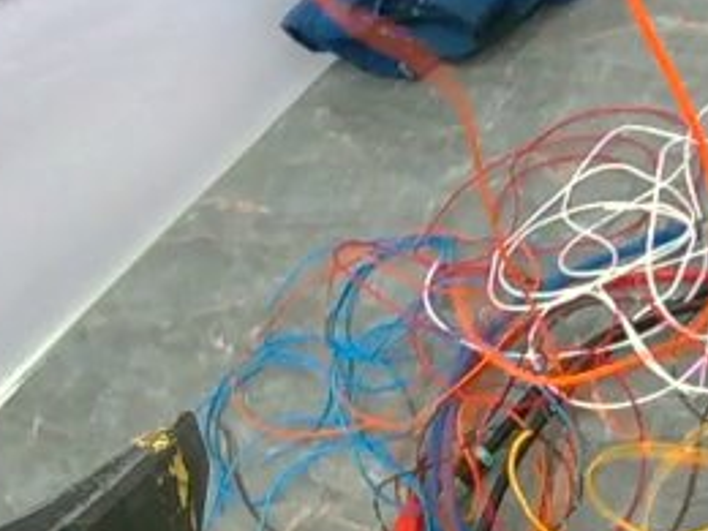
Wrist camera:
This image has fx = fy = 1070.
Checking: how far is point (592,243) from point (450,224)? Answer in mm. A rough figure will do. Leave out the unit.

102

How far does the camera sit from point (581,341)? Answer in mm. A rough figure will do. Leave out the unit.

577

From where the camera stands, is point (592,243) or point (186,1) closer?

point (592,243)

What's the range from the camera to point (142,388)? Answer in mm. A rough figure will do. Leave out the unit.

709

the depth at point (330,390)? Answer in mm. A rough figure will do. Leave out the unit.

635

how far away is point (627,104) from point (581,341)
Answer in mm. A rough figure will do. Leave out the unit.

193

